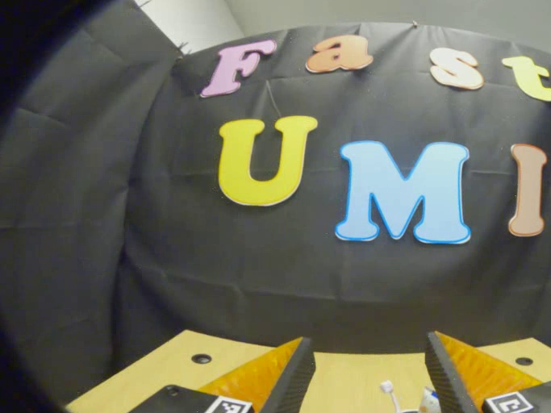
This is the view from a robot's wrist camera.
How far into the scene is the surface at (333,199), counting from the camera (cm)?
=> 61.4
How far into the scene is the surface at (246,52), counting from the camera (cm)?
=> 76.7
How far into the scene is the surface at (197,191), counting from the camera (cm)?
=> 74.7
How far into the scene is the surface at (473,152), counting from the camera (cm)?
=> 48.3
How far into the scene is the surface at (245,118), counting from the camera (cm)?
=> 71.4
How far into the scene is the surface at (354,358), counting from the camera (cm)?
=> 54.6
